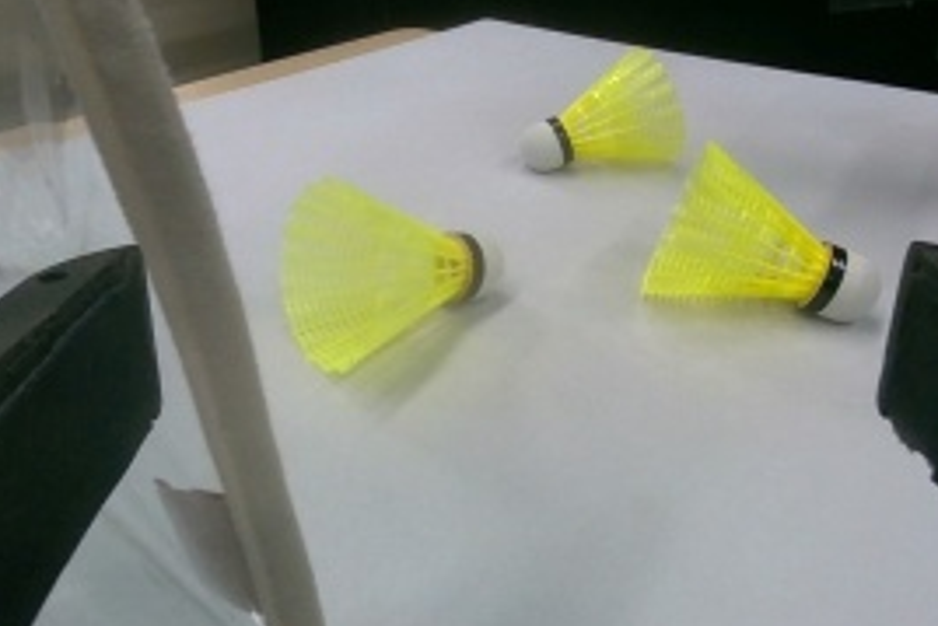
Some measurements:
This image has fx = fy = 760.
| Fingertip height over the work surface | 10.7 cm |
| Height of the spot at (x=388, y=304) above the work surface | 2.1 cm |
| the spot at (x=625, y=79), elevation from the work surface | 4.7 cm |
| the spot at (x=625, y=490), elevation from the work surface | 0.0 cm |
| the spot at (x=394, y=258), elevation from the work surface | 3.4 cm |
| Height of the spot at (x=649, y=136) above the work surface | 2.2 cm |
